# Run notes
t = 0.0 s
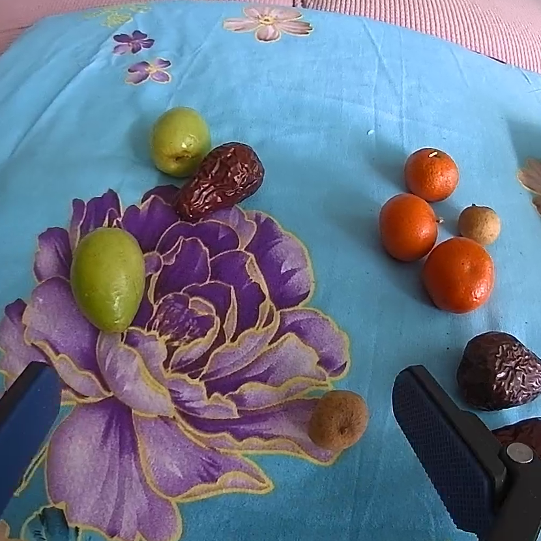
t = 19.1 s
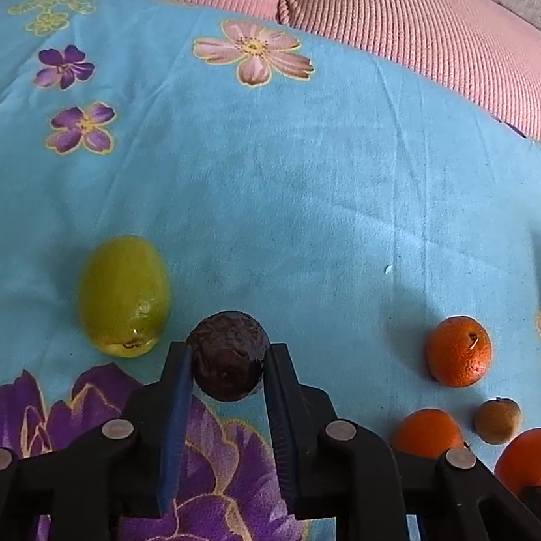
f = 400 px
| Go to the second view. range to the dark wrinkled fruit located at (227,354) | 12.9 centimetres |
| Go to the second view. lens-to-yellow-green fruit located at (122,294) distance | 14.5 centimetres |
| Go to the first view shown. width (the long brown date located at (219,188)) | 3.1 centimetres |
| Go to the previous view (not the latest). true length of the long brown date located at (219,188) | 5.4 centimetres |
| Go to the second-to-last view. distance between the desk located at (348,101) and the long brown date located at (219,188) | 14.6 centimetres |
